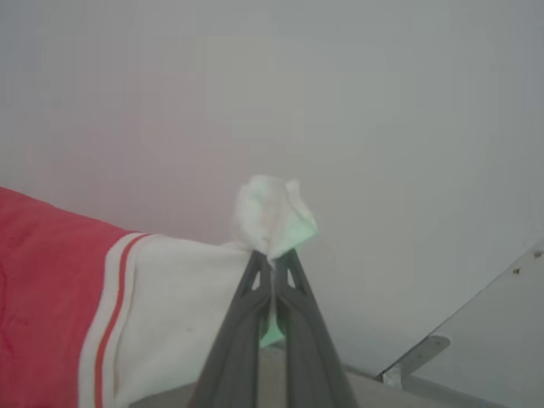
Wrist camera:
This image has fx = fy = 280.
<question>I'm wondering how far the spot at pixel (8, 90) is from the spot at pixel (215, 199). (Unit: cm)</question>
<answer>~26.7 centimetres</answer>
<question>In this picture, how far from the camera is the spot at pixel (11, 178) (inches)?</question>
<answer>~14.3 inches</answer>
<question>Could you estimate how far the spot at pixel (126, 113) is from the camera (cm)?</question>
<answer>~30.6 centimetres</answer>
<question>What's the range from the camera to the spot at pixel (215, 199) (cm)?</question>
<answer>~35.8 centimetres</answer>
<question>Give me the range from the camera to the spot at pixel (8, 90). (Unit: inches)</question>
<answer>~11.8 inches</answer>
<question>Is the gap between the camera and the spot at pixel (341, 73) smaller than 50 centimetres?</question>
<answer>yes</answer>
